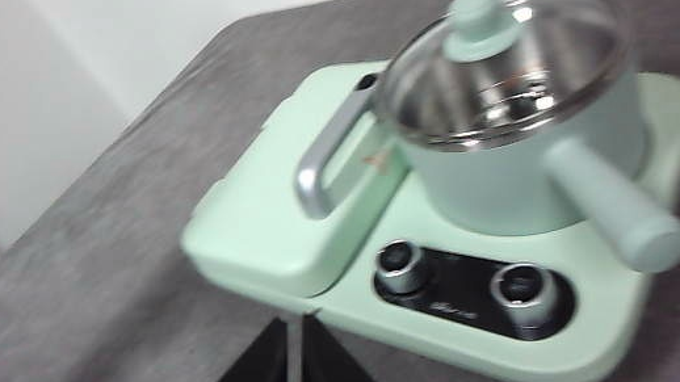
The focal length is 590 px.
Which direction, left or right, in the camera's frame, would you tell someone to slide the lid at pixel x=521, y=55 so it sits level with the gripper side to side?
left

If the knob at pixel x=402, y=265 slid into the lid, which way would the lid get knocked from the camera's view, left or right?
right

